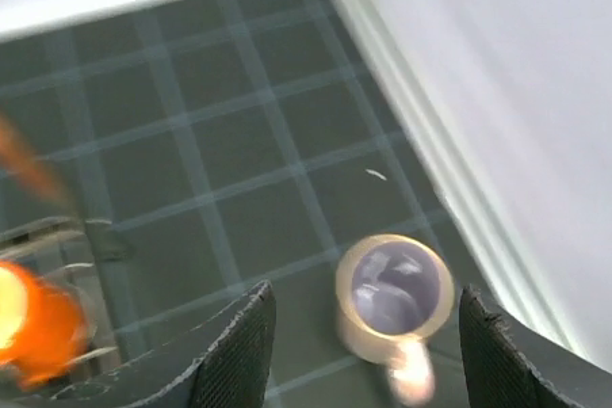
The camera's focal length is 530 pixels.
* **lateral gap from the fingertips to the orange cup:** left 260 millimeters
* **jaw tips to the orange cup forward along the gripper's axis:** 110 millimeters
